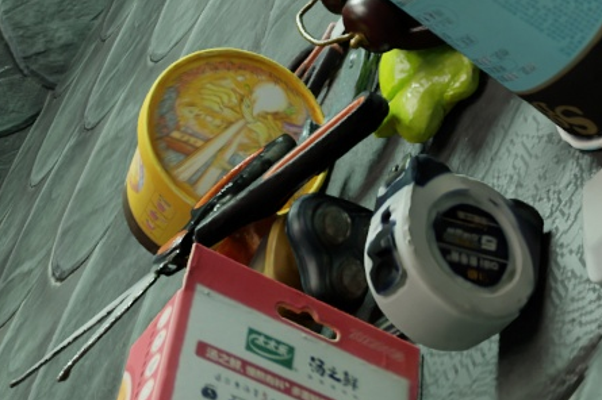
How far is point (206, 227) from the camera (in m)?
0.622
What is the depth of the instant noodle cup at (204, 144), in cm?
79.2
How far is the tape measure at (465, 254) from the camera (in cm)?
47.7
